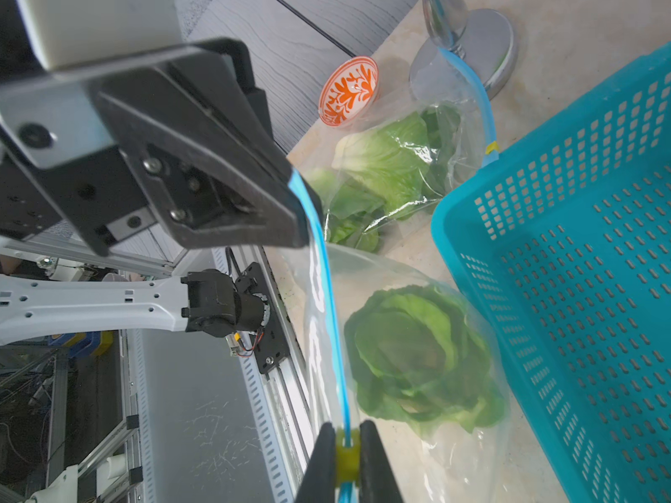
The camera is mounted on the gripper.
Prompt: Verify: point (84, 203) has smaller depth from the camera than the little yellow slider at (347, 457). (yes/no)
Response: no

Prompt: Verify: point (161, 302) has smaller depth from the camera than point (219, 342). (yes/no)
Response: yes

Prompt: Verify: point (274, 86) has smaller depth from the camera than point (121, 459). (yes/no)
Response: yes

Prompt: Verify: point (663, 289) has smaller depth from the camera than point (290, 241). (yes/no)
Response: no

